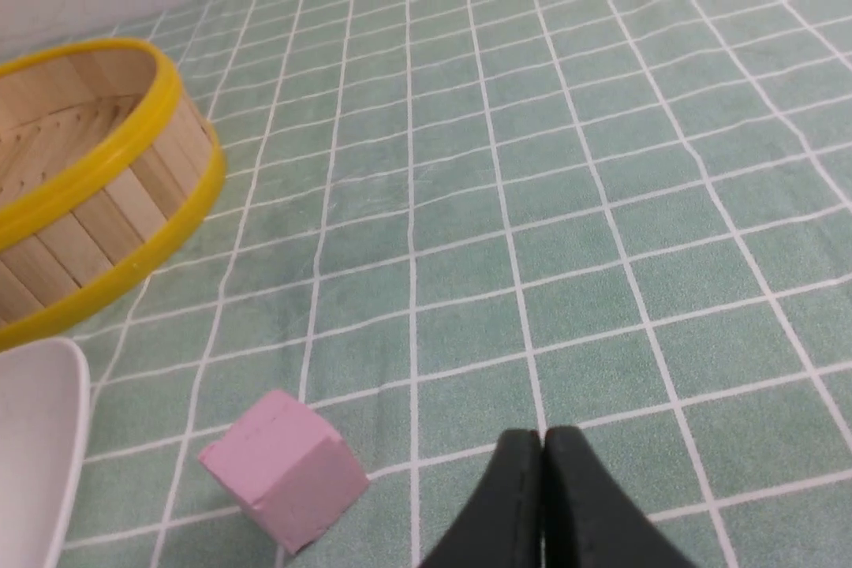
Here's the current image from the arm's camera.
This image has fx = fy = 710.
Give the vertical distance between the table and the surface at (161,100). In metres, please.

approx. 0.065 m

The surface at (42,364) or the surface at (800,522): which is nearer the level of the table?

the surface at (800,522)

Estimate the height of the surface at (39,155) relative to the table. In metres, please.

approx. 0.030 m

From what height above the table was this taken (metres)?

approx. 0.221 m

